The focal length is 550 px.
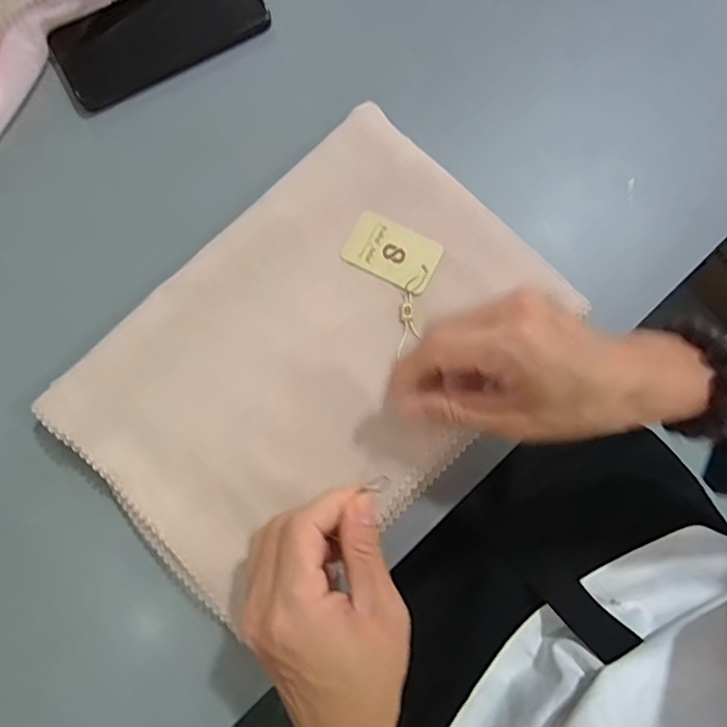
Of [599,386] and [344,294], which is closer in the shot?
[599,386]

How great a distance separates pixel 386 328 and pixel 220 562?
18.6 centimetres

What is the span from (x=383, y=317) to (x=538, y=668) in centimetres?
28.7

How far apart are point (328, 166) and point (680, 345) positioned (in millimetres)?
251

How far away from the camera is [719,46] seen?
0.455 metres

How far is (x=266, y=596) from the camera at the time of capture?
0.871ft

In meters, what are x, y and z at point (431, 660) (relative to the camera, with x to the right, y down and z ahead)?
(0.051, 0.225, 0.416)

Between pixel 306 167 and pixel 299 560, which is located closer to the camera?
pixel 299 560

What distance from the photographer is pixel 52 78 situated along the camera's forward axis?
43.0 cm

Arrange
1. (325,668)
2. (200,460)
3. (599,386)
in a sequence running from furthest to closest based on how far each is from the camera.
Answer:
(200,460) → (599,386) → (325,668)

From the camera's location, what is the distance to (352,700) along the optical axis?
0.850 ft

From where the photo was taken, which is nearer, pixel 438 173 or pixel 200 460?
pixel 200 460

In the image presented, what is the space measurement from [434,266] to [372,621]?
0.754 ft

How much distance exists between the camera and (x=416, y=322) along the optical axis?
0.376 metres

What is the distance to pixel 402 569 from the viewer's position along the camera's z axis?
0.435 metres

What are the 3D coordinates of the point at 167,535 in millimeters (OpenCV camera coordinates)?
(-124, 109, 347)

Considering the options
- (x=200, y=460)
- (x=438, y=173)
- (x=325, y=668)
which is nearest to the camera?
(x=325, y=668)

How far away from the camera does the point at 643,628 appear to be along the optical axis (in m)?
0.401

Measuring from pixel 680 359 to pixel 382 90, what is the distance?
34.2 centimetres

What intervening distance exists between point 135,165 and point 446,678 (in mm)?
469

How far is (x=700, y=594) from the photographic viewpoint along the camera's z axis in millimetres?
404

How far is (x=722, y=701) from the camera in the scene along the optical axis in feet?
1.010

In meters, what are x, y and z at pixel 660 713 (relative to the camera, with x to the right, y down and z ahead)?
(0.177, 0.208, 0.326)
